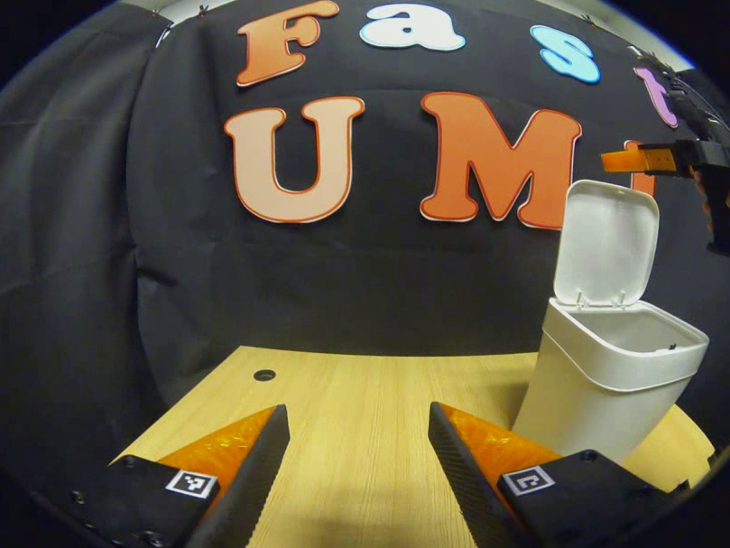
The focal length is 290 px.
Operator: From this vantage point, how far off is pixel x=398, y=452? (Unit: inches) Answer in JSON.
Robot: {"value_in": 15.9}
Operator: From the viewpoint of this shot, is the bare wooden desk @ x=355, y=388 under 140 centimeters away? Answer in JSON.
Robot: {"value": true}
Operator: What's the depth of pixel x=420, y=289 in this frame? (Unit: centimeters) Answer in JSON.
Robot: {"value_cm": 63.7}
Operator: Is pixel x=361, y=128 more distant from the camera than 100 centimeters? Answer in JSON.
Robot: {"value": false}
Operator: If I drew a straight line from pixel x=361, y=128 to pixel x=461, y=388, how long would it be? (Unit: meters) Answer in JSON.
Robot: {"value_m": 0.686}
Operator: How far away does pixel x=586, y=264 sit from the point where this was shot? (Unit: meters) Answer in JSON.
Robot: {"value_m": 0.342}
